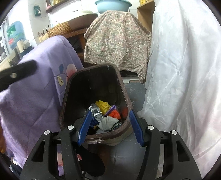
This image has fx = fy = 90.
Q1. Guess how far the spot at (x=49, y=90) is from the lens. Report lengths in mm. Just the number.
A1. 196

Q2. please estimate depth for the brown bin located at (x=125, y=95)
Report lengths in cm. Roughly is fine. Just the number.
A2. 23

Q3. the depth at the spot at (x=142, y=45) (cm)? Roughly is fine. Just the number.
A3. 62

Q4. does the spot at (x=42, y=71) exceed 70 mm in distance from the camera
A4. Yes.

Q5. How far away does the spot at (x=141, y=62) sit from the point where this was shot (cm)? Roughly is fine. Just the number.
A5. 72

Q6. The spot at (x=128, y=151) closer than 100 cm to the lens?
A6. Yes.

